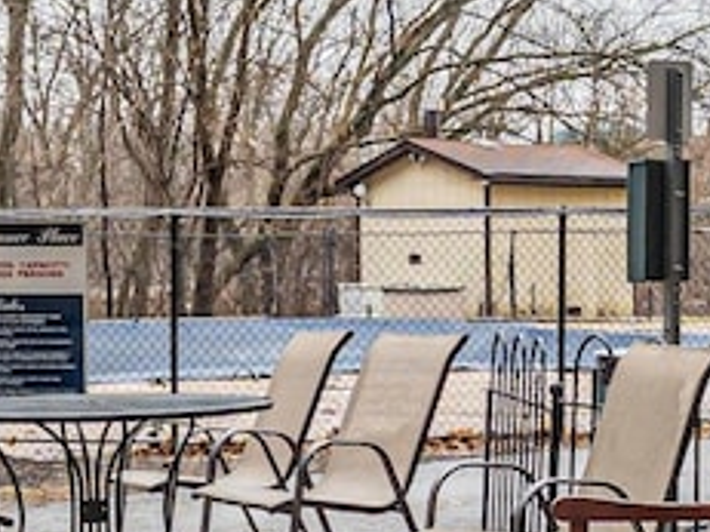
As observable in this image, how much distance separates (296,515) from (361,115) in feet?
76.4

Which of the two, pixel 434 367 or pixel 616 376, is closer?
pixel 616 376

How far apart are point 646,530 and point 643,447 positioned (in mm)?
252

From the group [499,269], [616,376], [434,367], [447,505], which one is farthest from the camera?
[499,269]

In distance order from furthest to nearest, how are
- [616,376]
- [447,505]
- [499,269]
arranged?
[499,269] > [447,505] > [616,376]

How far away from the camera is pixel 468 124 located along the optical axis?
3073 cm

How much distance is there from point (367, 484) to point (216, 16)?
21.7 meters

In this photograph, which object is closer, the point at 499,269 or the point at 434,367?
the point at 434,367

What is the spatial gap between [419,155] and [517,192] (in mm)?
1825

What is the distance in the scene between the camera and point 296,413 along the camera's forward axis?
795 centimetres

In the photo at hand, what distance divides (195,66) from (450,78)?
4.08m

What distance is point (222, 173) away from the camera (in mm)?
29482

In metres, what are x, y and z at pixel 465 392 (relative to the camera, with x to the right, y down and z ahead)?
(0.94, 1.07, 17.28)

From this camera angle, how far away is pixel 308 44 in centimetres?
2932

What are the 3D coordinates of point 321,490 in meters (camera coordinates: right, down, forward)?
(-0.12, 0.82, 7.47)

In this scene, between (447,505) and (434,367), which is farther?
(447,505)

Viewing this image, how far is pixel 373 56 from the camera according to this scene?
30.0m

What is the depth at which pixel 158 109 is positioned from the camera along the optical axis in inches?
1147

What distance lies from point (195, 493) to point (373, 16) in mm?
22475

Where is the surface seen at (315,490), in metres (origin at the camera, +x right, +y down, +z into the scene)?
(-0.14, 0.82, 7.46)

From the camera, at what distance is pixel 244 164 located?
29763mm

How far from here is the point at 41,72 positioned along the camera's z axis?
29.3 m

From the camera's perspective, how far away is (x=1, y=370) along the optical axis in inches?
490
